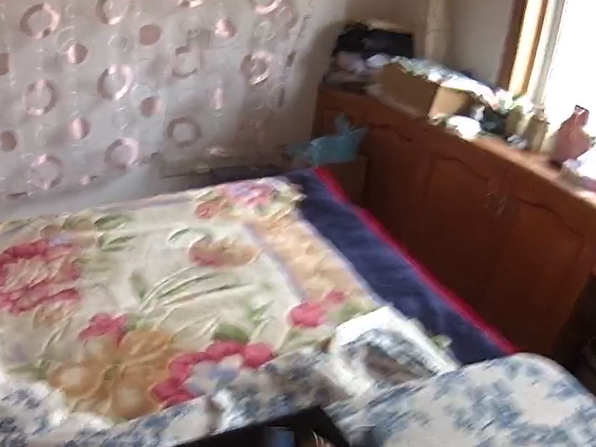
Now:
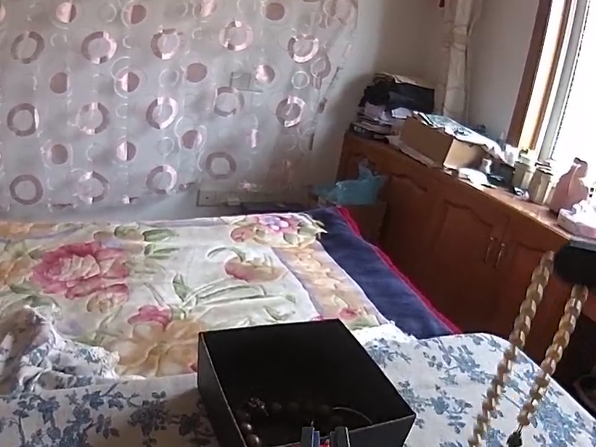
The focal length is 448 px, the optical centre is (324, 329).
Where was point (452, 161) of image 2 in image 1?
[438, 110]
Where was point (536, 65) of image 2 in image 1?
[524, 6]
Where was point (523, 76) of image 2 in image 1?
[511, 16]
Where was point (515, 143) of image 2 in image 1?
[505, 87]
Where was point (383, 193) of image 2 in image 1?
[364, 147]
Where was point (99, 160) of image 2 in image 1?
[52, 141]
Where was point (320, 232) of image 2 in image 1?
[297, 199]
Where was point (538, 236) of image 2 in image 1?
[540, 191]
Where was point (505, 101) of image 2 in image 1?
[492, 43]
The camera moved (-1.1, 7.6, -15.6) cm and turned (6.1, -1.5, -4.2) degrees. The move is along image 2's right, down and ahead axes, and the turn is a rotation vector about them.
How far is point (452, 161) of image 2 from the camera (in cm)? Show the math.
Match in image 1: (438, 110)
Lens distortion: too large to triangulate
Depth by eye ≈ 170.1 cm
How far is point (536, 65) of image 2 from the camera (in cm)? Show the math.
Match in image 1: (524, 6)
Lens distortion: too large to triangulate
Depth by eye ≈ 159.1 cm
